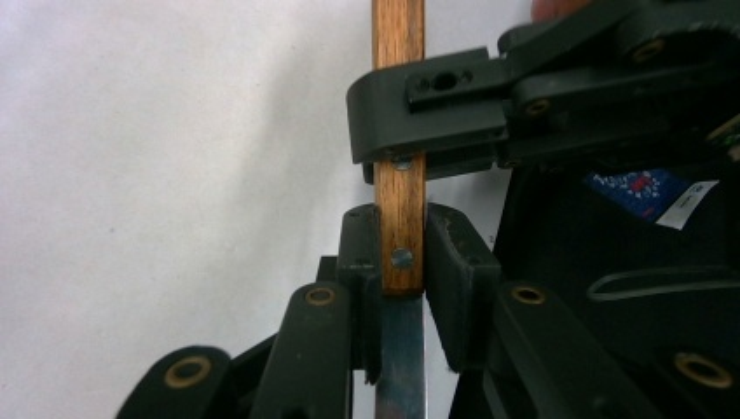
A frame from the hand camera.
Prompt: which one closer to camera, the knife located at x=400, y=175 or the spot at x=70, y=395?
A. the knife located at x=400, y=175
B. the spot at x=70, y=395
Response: A

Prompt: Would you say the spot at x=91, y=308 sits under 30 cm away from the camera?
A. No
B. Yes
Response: B

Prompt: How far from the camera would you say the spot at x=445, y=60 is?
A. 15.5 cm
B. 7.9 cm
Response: B

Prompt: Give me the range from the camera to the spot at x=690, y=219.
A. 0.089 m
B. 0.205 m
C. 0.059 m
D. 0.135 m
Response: B

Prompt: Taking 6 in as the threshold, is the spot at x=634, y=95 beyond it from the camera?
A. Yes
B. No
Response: B

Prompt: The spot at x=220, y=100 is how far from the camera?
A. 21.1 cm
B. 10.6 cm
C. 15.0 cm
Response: C

